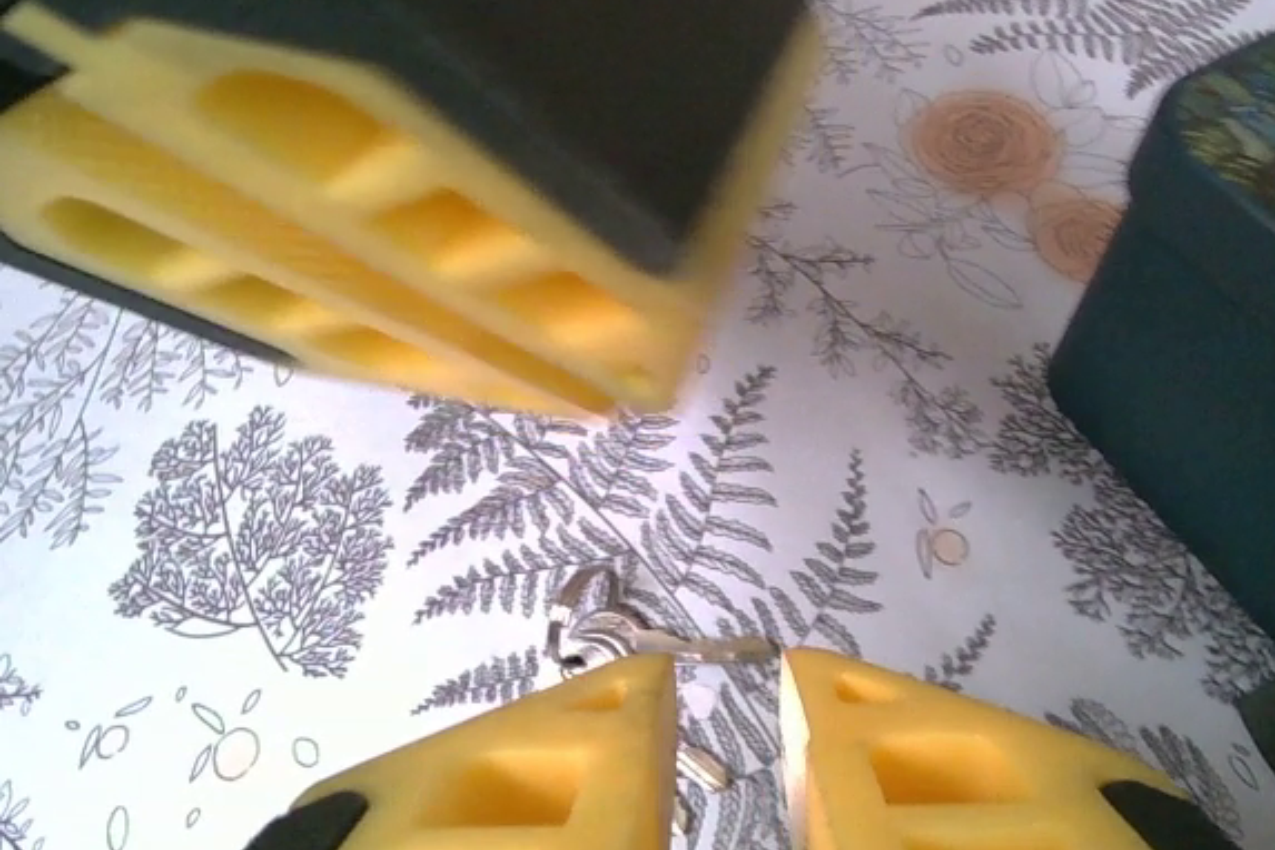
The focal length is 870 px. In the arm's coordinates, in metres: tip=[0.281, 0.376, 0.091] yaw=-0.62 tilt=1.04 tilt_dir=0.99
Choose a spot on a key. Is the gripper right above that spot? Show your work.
Key: pixel (597, 628)
Going straight down, the gripper lands at: (753, 795)
Offset right in the image ≈ -0.030 m
Offset up in the image ≈ 0.030 m
Image right, in the arm's axes = (cos(yaw), sin(yaw)) = (cos(-0.62), sin(-0.62)) = (0.814, -0.581)
Image up, in the arm's axes = (-sin(yaw), cos(yaw)) = (0.581, 0.814)
Move = offset right * image right + offset up * image up = -0.030 * (0.814, -0.581) + 0.030 * (0.581, 0.814) = (-0.007, 0.042) m
Goal = tip + move = (0.281, 0.376) + (-0.007, 0.042) = (0.274, 0.418) m
Length of the move = sqrt((-0.007)^2 + 0.042^2) = 0.043 m
Lined up (within 0.02 m)? 0.043 >= 0.02, so no
